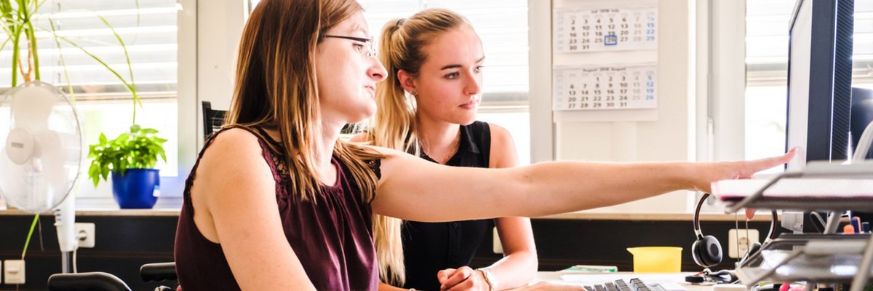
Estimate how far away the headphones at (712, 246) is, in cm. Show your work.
Endpoints: (693, 230), (776, 230)
Real span ≈ 15.5 cm
Span in the image = 776 - 693 = 83 px
Focal length ≈ 830 px
Distance = focal length × real span / span in the image = 830 × 15.5 / 83 = 155.0 cm
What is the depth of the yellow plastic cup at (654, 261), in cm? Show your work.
Endpoints: (626, 249), (683, 249)
Real span ≈ 14.3 cm
Span in the image = 683 - 626 = 57 px
Distance = focal length × real span / span in the image = 830 × 14.3 / 57 = 208.2 cm
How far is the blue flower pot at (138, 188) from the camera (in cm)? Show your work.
Endpoints: (111, 188), (159, 188)
Real span ≈ 18.0 cm
Span in the image = 159 - 111 = 48 px
Distance = focal length × real span / span in the image = 830 × 18.0 / 48 = 311.2 cm
